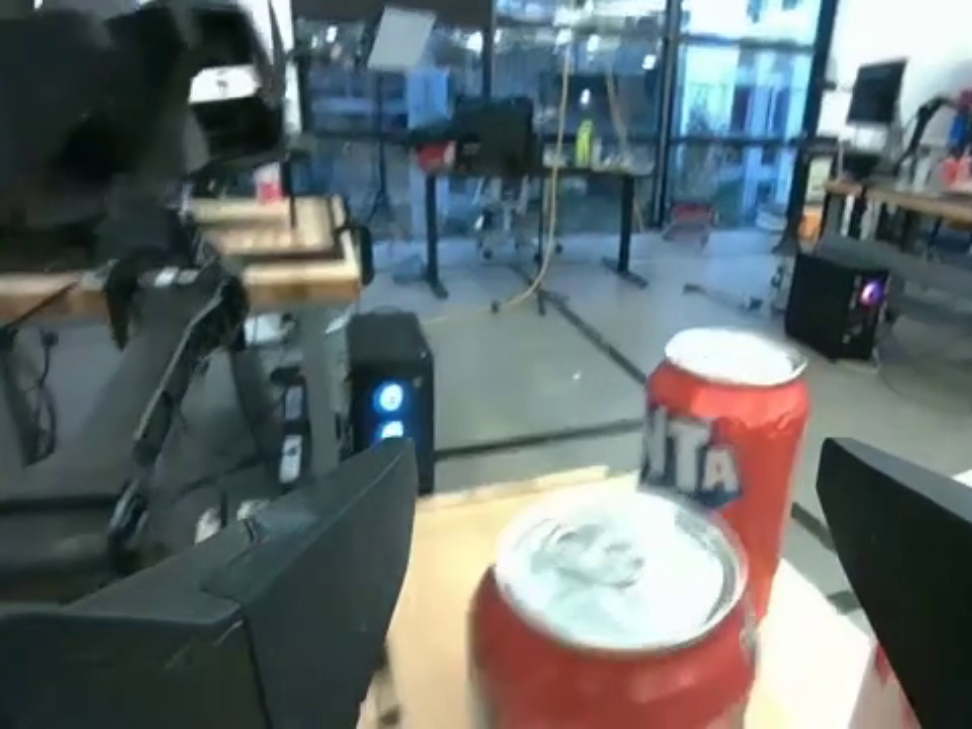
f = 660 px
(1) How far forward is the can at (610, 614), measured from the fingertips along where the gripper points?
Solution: Approximately 0.7 cm
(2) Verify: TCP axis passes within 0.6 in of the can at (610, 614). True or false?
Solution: False
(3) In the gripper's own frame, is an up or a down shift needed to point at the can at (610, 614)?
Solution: Down
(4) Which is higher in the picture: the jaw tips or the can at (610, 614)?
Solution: The jaw tips
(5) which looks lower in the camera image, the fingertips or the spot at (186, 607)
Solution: The spot at (186, 607)
